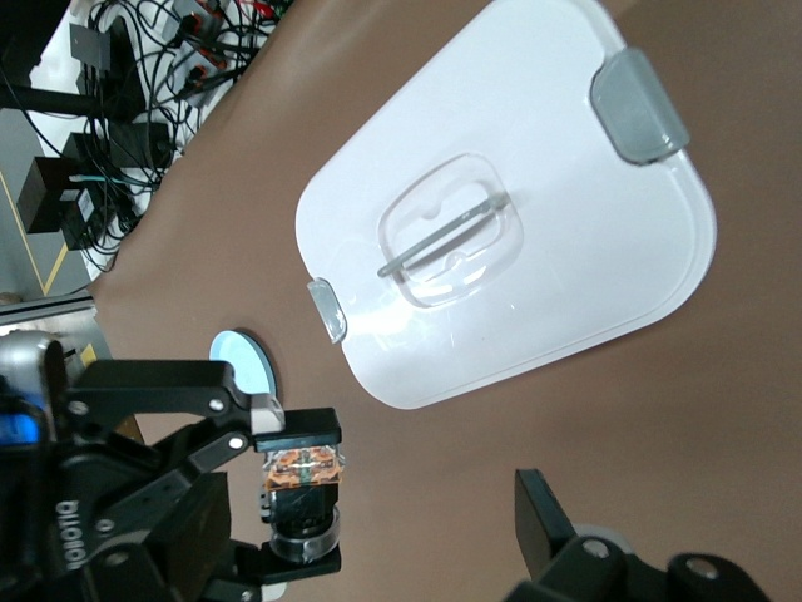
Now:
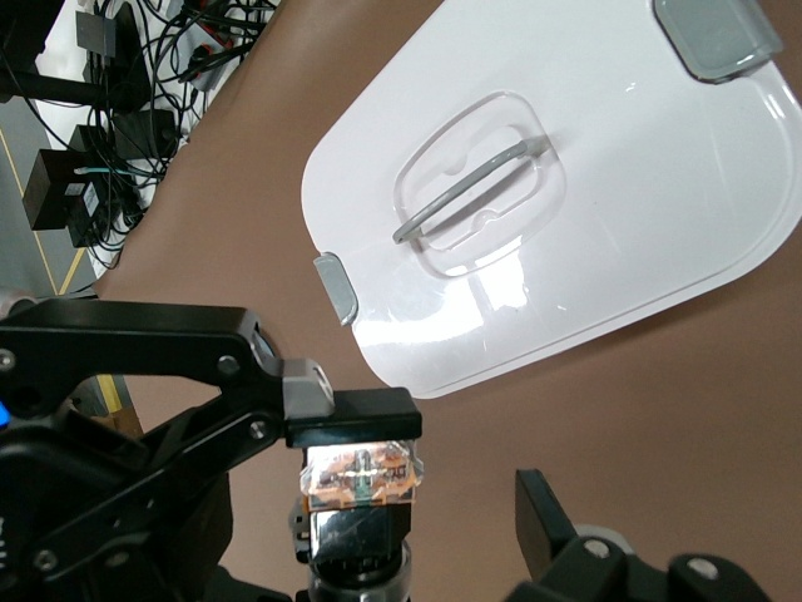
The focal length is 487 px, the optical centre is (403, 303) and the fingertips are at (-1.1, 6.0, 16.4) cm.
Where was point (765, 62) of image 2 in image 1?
[674, 151]
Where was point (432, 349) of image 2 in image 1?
[413, 367]
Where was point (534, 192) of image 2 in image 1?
[497, 239]
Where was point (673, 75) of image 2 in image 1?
[606, 155]
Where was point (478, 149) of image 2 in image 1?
[450, 200]
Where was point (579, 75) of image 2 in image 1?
[533, 146]
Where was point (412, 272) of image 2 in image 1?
[395, 300]
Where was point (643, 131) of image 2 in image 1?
[583, 197]
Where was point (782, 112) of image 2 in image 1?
[688, 194]
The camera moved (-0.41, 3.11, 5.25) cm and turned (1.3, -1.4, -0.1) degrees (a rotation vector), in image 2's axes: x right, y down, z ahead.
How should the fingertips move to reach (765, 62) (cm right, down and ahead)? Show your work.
Same point in image 1: (674, 151)
Lens distortion: small
Without the rotation = (674, 151) rotated by (-1.3, 1.4, 0.1) degrees = (688, 161)
Disparity in y = 161 - 62 = 99 px
Pixels from centre = 161 - 303 = -142 px
Depth = (focal length * move down - pixels from centre * move ahead) / disparity = (487 * 3.11 - (-142) * 5.25) / 99 = (1514.57 - (-745.5)) / 99 = 2260.07 / 99 = 22.8 cm
Right of the camera ≈ 17.1 cm
Down from the camera ≈ -11.4 cm
From the fingertips = (right, down, depth) - fingertips = (17.1, -11.4, 22.8) - (-1.1, 6.0, 16.4) = (18.2, -17.4, 6.4) cm
Would the fingertips close on that exact spot? no
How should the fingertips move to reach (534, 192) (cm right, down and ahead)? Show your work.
Same point in image 1: (497, 239)
Lens distortion: small
Without the rotation = (497, 239) rotated by (-1.3, 1.4, 0.1) degrees = (509, 250)
Disparity in y = 250 - 192 = 58 px
Pixels from centre = 250 - 303 = -53 px
Depth = (focal length * move down - pixels from centre * move ahead) / disparity = (487 * 3.11 - (-53) * 5.25) / 58 = (1514.57 - (-278.25)) / 58 = 1792.82 / 58 = 30.9 cm
Right of the camera = (x - centre x) * depth / focal length = (534 - 403) * 30.9 / 487 = 8.3 cm
Down from the camera = (y - centre y) * depth / focal length = (192 - 303) * 30.9 / 487 = -7.0 cm
From the fingertips = (right, down, depth) - fingertips = (8.3, -7.0, 30.9) - (-1.1, 6.0, 16.4) = (9.4, -13.0, 14.5) cm
Would the fingertips close on that exact spot? no
